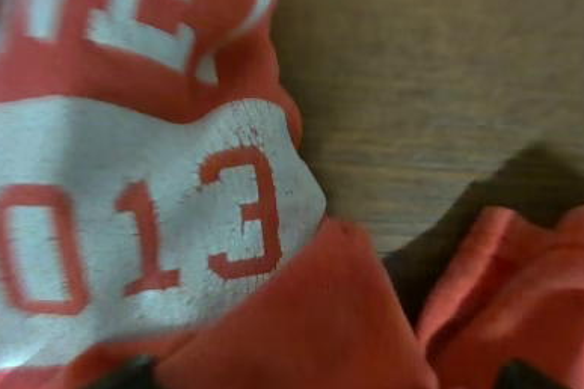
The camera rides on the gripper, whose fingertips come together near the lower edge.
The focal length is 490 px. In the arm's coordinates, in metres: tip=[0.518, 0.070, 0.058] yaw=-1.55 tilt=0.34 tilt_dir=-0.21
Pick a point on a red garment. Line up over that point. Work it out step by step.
Red garment: pixel (85, 202)
Where the gripper would land: (321, 364)
Error right in the picture ≈ -0.053 m
Error up in the picture ≈ 0.032 m
Picture right, in the arm's axes = (cos(yaw), sin(yaw)) = (cos(-1.55), sin(-1.55)) = (0.021, -1.000)
Picture up, in the arm's axes = (-sin(yaw), cos(yaw)) = (1.000, 0.021)
Move = error right × picture right + error up × picture up = -0.053 × (0.021, -1.000) + 0.032 × (1.000, 0.021) = (0.031, 0.054) m
Goal = tip + move = (0.518, 0.070) + (0.031, 0.054) = (0.549, 0.124) m
Distance to move = √(0.031² + 0.054²) = 0.062 m
Lined up before the move (within 0.02 m)? 0.062 ≥ 0.02, so no
